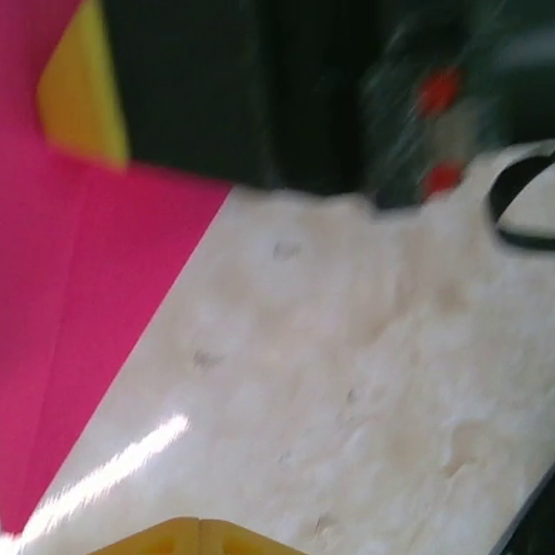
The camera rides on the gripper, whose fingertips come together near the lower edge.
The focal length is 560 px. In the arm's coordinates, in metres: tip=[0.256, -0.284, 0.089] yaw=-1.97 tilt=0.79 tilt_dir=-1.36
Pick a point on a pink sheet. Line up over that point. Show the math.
Pink sheet: pixel (73, 249)
Going straight down, the gripper lands at: (28, 464)
Error right in the picture ~ 0.010 m
Error up in the picture ~ 0.058 m
Picture right, in the arm's axes = (cos(yaw), sin(yaw)) = (cos(-1.97), sin(-1.97)) = (-0.389, -0.921)
Picture up, in the arm's axes = (-sin(yaw), cos(yaw)) = (0.921, -0.389)
Move = error right * picture right + error up * picture up = 0.010 * (-0.389, -0.921) + 0.058 * (0.921, -0.389) = (0.050, -0.032) m
Goal = tip + move = (0.256, -0.284) + (0.050, -0.032) = (0.306, -0.316) m
Distance to move = sqrt(0.050**2 + (-0.032)**2) = 0.059 m
Already lined up (within 0.02 m)? 0.059 >= 0.02, so no
